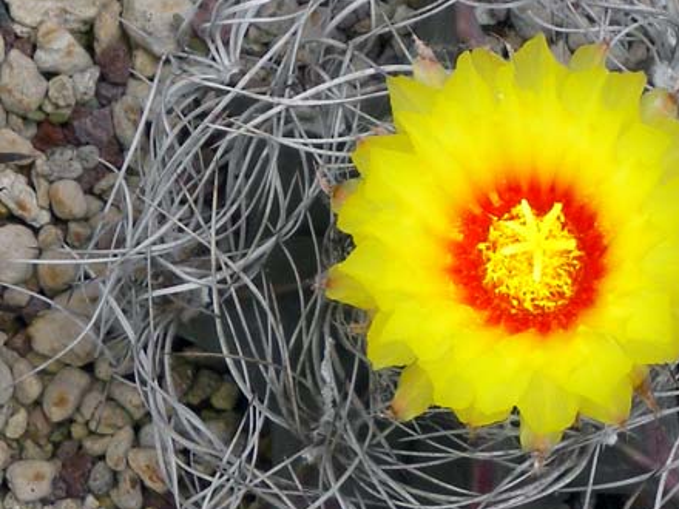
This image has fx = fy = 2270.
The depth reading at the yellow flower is 35.1 centimeters.
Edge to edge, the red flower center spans 2.4 centimeters.
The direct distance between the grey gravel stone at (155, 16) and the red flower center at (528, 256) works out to 14.4 centimeters.
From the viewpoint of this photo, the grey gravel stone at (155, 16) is 46.6 centimeters away.
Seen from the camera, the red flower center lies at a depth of 35.2 centimeters.
